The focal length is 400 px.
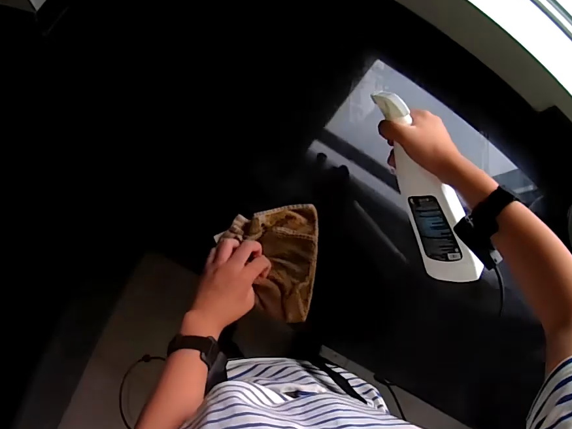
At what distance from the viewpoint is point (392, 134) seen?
1.550 feet

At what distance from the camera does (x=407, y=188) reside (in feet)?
1.666

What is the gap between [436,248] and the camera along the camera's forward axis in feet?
1.719

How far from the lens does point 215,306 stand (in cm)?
51.2

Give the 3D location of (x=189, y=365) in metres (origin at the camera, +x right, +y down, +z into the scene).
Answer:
(-0.112, 0.177, 0.441)

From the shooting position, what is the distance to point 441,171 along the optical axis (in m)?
0.455

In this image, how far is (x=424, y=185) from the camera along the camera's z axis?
48.6 centimetres

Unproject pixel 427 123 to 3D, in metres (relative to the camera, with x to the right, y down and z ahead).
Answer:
(0.169, -0.113, 0.454)

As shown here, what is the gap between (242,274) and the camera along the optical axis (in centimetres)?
54.2

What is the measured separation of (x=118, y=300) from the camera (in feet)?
3.710

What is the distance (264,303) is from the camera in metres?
0.584
